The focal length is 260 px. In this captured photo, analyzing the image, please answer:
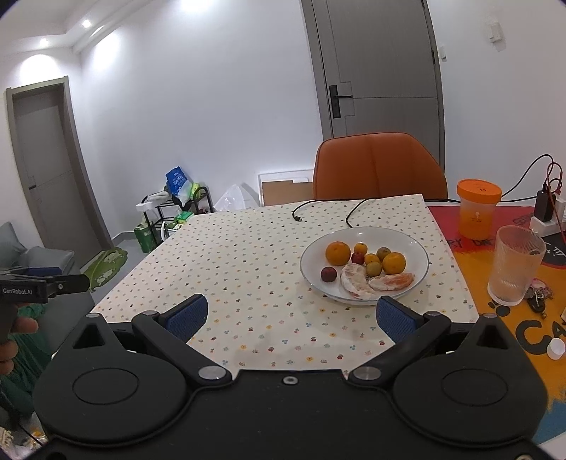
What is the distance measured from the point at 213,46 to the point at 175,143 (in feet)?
2.87

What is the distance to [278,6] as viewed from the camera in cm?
136.4

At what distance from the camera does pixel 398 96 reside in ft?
5.03

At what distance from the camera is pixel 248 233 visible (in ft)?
2.10

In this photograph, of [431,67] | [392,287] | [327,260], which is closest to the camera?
[392,287]

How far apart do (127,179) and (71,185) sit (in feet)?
2.30

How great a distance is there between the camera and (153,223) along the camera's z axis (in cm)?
230.4

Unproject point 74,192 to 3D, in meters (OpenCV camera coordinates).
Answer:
(-2.303, -0.437, 2.093)

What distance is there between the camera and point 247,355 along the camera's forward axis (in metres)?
0.31

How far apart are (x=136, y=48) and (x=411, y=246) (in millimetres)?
2600

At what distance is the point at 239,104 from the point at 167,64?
0.77 m

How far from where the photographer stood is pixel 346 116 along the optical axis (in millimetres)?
1678

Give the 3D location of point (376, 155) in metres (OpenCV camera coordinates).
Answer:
(0.291, -0.265, 0.841)

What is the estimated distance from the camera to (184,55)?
64.09 inches

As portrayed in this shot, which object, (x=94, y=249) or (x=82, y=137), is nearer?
(x=82, y=137)

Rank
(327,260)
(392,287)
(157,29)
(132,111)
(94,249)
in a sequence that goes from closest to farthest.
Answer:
(392,287) < (327,260) < (157,29) < (132,111) < (94,249)

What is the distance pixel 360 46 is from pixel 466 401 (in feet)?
6.39

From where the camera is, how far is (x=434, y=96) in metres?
1.46

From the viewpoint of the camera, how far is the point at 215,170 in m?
2.07

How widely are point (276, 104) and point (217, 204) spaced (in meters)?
0.87

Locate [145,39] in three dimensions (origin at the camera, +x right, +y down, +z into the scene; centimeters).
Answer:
(-126.9, -170.1, 157.4)

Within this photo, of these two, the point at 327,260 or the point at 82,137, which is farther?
the point at 82,137

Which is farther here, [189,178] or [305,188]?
[189,178]
